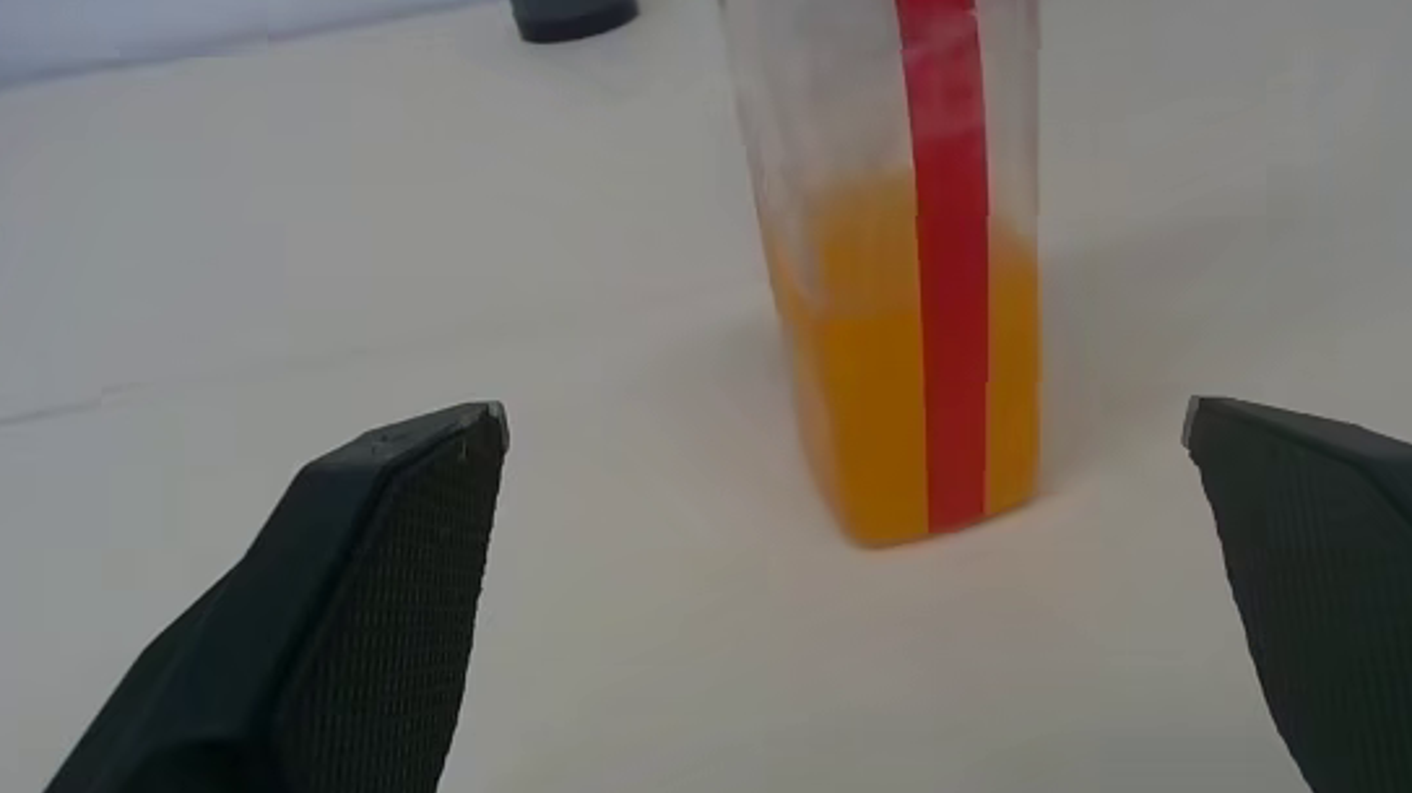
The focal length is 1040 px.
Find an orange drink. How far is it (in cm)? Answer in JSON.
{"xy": [856, 367], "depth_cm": 18.6}
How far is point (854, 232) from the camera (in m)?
0.172
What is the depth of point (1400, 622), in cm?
7.0
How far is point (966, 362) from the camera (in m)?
0.187
